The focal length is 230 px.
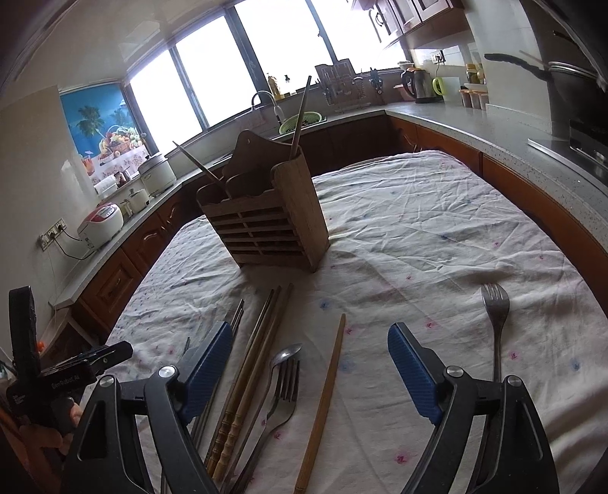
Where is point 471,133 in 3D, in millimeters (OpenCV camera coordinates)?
(389, -304, 396)

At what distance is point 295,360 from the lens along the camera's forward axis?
195mm

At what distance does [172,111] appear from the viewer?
1.685 metres

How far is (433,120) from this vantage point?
56.8 centimetres

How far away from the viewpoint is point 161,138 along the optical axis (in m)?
1.862

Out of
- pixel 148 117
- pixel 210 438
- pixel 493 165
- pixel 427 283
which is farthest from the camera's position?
pixel 148 117

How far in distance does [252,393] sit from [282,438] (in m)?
0.055

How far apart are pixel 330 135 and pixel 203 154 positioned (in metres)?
1.282

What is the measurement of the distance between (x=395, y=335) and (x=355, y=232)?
233 mm

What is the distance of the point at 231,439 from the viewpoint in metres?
0.151

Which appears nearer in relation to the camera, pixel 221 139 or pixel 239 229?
pixel 239 229

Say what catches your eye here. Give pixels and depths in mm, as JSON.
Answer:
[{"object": "steel fork", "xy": [285, 395], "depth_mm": 177}, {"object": "steel spoon", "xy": [285, 355], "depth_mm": 196}]

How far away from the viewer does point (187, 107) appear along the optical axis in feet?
5.509

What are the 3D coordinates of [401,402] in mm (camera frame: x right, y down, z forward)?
(69, 106, 142)

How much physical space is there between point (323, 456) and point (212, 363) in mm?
118

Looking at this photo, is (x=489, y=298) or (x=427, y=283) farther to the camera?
(x=427, y=283)

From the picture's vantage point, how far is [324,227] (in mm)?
313

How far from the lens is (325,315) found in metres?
0.236
